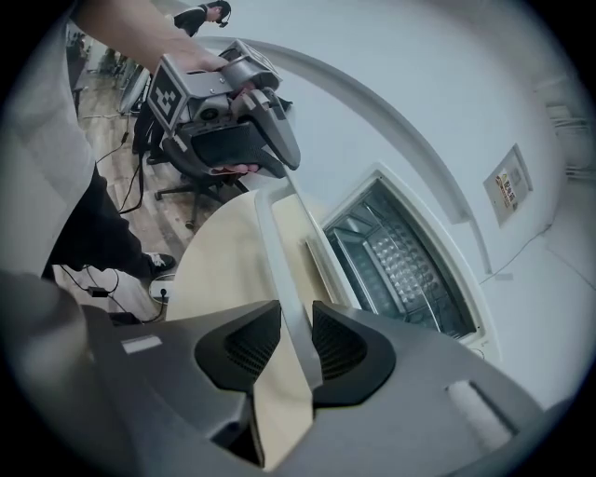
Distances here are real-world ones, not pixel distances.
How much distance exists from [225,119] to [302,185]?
1.141m

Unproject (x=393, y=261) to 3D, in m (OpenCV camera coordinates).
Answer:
(0.290, 0.083, 0.382)

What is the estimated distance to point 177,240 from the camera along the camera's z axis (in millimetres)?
824

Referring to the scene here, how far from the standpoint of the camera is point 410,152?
77.0 cm

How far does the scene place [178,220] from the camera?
909 millimetres

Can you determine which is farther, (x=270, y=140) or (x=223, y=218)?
(x=223, y=218)

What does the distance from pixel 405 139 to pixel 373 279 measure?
103.4 cm

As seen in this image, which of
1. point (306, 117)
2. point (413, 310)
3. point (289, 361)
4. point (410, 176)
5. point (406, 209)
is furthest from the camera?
point (306, 117)

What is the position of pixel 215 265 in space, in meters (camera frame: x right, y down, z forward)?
(-0.136, 0.051, 0.205)

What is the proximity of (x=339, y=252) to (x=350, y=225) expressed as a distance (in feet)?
0.262

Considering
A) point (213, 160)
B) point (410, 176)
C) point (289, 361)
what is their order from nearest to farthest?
point (213, 160) < point (289, 361) < point (410, 176)

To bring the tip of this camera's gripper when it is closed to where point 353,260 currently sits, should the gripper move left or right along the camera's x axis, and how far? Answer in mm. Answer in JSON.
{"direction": "right", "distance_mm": 132}

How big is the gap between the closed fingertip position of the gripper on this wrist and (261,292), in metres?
0.143

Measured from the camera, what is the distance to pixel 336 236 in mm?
332

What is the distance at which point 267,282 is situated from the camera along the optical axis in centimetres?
24.7

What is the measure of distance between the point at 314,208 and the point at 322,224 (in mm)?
283

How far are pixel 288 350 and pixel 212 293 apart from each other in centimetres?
14.7

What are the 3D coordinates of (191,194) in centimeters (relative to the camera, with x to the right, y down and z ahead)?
(-102.6, -38.3, 111.7)

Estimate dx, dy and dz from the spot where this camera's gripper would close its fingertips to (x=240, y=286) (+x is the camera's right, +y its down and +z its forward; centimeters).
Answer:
(-8.9, 3.2, 10.5)

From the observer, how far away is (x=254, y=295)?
21.7 cm

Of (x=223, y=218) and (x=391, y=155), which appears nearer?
(x=223, y=218)

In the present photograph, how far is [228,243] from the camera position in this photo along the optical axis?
9.65 inches

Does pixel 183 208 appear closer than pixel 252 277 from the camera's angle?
No

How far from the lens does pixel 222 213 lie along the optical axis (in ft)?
0.900

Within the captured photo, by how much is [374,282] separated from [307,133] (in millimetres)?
1168

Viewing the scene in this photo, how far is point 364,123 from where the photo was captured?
817 mm

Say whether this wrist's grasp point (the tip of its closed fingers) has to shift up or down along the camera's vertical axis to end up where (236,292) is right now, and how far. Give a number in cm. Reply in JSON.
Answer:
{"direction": "down", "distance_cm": 3.8}
